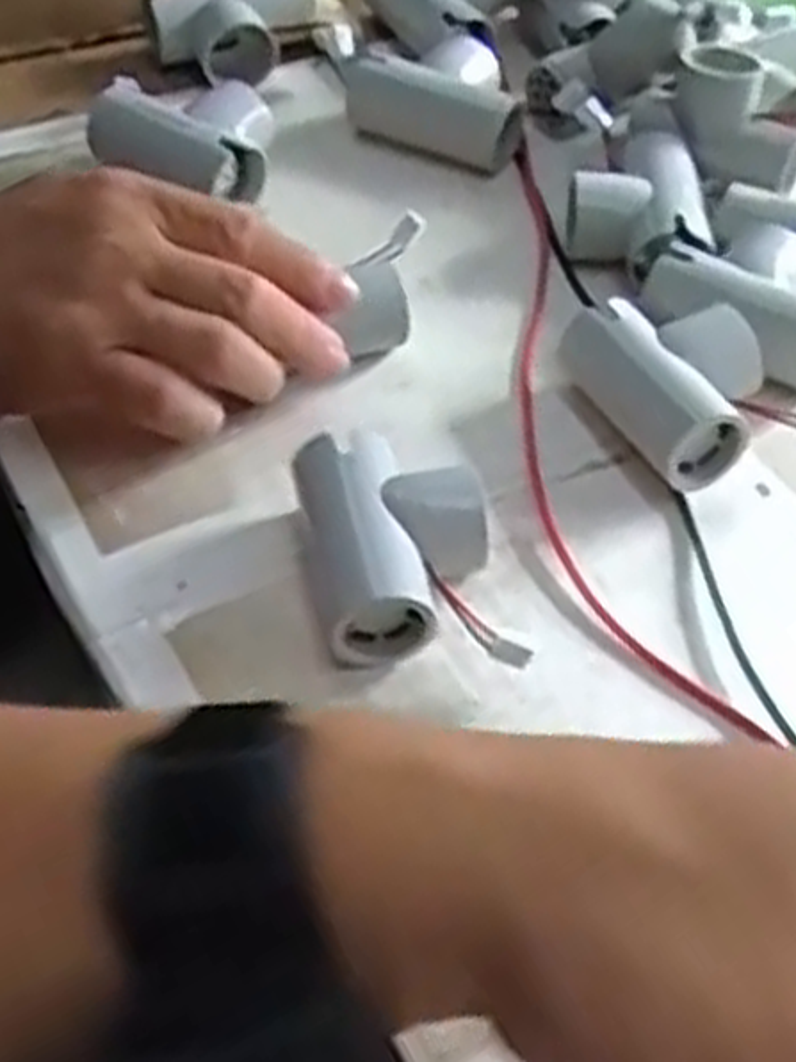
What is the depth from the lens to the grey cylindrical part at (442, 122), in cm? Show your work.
Edges: (343, 83), (519, 140)
True size across the line of sight ≈ 8.2 cm
Size in the image = √((519 - 343)² + (140 - 83)²) = 185 px
Focal length ≈ 1400 px
Distance = focal length · true size / size in the image = 1400 · 8.2 / 185 = 62.1 cm
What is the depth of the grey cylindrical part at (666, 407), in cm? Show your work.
Edges: (573, 316), (729, 470)
True size across the line of sight ≈ 7.8 cm
Size in the image = √((729 - 573)² + (470 - 316)²) = 219 px
Distance = focal length · true size / size in the image = 1400 · 7.8 / 219 = 49.9 cm
